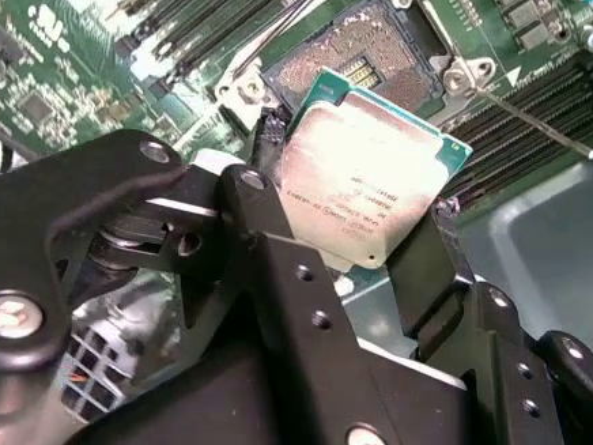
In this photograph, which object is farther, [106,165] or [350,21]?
[350,21]

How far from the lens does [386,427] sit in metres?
0.067

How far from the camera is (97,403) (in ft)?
0.963

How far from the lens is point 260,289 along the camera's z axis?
0.277 feet

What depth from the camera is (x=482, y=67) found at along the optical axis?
0.221 metres

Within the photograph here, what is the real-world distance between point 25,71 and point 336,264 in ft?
0.548

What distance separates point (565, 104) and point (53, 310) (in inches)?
8.75

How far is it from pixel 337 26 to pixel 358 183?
96 millimetres

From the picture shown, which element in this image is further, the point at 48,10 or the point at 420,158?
the point at 48,10

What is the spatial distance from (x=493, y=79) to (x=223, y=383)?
195 millimetres

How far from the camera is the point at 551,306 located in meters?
0.199

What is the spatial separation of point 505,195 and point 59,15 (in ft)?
0.690

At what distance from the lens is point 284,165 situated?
0.141 m

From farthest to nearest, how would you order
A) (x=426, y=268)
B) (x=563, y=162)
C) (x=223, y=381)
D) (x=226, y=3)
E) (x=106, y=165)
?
(x=563, y=162)
(x=226, y=3)
(x=426, y=268)
(x=106, y=165)
(x=223, y=381)

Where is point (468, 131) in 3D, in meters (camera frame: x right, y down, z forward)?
(0.075, -0.040, 0.233)

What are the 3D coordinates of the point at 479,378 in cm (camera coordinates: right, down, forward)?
(3.2, 2.8, 9.5)

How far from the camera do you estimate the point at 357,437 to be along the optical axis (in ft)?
0.210

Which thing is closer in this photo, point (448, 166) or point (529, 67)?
point (448, 166)

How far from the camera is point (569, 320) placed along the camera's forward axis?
7.51 inches

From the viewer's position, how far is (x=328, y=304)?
0.277 ft

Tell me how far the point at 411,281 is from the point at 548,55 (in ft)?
0.435

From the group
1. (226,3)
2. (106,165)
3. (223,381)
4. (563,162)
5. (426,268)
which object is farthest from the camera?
(563,162)

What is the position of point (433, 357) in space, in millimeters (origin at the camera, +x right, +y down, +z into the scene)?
(31, 30, 121)
